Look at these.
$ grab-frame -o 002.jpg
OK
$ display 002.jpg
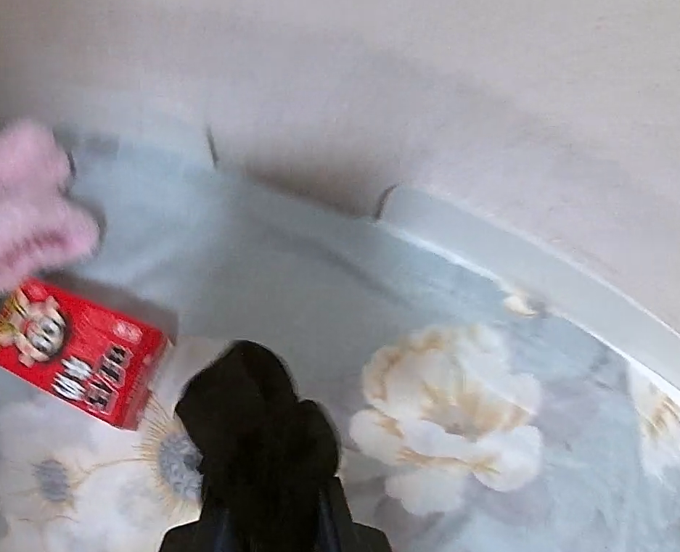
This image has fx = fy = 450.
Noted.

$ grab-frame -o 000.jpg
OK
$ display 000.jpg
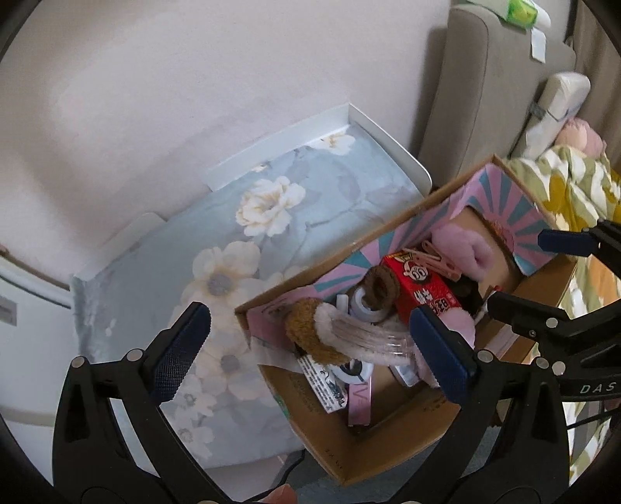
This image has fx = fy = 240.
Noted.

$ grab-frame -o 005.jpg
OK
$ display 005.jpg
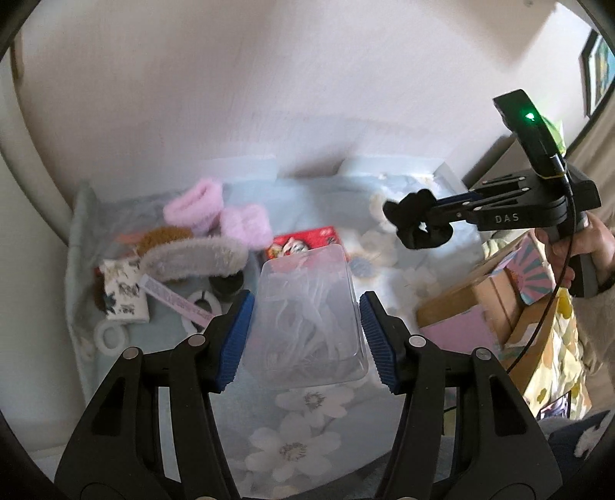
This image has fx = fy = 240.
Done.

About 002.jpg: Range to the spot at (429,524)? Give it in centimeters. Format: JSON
{"answer_cm": 23}
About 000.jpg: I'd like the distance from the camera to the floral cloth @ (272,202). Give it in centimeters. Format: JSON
{"answer_cm": 35}
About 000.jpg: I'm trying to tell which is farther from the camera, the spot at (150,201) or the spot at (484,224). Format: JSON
{"answer": "spot at (150,201)"}
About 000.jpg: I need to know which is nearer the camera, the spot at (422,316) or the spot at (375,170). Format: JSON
{"answer": "spot at (422,316)"}
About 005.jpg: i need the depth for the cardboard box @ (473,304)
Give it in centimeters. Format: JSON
{"answer_cm": 20}
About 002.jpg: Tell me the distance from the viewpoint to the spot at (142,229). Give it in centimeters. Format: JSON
{"answer_cm": 29}
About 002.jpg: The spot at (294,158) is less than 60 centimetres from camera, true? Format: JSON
{"answer": true}
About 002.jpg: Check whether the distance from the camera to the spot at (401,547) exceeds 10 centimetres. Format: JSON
{"answer": true}
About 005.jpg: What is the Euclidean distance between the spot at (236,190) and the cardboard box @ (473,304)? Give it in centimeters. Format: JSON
{"answer_cm": 35}
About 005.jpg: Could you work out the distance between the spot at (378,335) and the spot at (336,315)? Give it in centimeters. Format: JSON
{"answer_cm": 2}
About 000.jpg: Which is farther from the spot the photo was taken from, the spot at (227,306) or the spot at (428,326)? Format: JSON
{"answer": "spot at (227,306)"}
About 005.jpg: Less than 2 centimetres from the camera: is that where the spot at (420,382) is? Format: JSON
{"answer": false}
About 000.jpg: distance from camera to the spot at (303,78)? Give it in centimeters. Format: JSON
{"answer_cm": 32}
